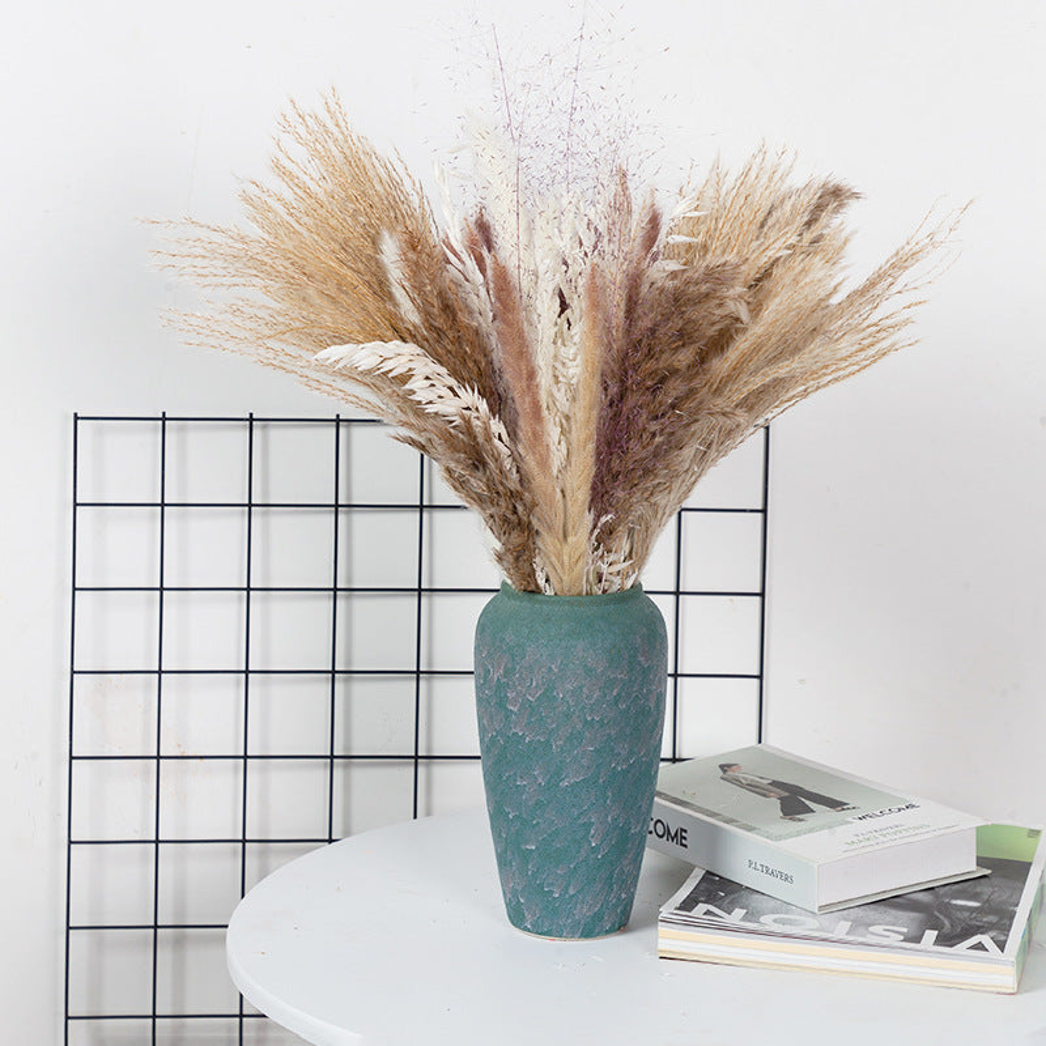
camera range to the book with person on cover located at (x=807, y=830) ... 4.4 ft.
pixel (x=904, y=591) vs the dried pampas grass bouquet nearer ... The dried pampas grass bouquet.
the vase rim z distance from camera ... 4.2 ft.
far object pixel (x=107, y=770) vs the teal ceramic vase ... Pixel (x=107, y=770).
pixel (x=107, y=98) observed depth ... 5.3 ft.
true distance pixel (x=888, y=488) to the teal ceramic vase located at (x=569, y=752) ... 1.8 ft.
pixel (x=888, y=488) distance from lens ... 5.6 ft.
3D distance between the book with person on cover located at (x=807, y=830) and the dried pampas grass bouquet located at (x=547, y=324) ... 1.3 ft.
